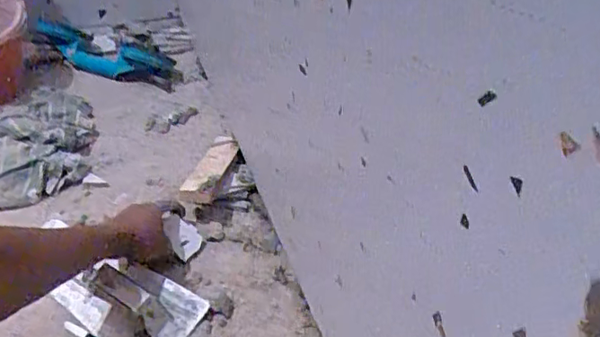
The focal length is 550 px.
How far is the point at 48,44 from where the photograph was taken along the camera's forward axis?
1.18 metres

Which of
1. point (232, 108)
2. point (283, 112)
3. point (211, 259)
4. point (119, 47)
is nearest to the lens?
point (211, 259)

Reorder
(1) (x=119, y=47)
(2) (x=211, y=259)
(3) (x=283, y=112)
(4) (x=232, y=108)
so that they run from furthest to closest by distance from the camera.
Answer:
(1) (x=119, y=47) → (4) (x=232, y=108) → (3) (x=283, y=112) → (2) (x=211, y=259)

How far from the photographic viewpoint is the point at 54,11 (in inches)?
47.91

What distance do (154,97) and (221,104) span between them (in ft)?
0.43

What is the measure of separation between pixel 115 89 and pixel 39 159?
0.876 feet

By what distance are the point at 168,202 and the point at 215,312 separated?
19.2cm

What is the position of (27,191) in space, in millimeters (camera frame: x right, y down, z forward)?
(-416, 36, 875)

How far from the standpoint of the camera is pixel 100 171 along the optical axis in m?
0.95

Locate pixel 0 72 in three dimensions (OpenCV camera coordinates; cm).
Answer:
(-54.5, -17.5, 104.4)

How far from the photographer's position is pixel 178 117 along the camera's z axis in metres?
1.05

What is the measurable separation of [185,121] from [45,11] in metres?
0.45

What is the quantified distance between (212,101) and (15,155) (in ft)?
1.26

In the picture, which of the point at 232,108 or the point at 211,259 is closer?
the point at 211,259

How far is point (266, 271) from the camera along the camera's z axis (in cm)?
79.7

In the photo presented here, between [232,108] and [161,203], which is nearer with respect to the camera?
[161,203]

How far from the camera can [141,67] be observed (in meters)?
1.14

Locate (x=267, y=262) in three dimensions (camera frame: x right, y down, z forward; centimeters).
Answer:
(-4.7, 13.6, 80.3)

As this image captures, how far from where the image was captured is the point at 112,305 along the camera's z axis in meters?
0.71

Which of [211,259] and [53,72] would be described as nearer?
[211,259]

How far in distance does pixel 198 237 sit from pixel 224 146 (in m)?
0.17

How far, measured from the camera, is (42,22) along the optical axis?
1211 millimetres

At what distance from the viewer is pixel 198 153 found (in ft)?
3.10
